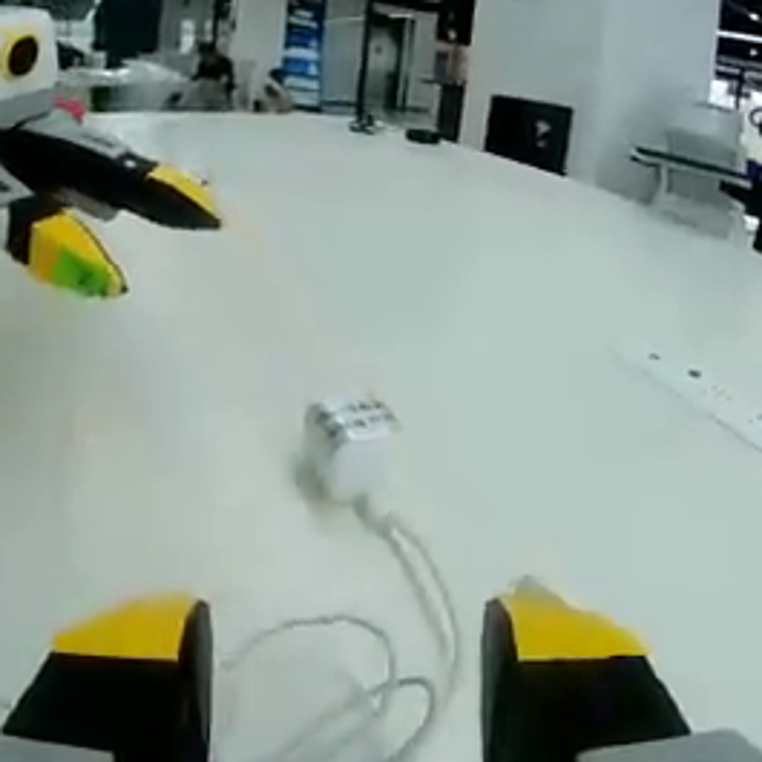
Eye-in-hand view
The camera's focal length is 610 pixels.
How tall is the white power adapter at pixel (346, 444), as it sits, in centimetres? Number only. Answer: 3.6
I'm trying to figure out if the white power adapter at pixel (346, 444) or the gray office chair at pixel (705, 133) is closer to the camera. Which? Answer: white power adapter
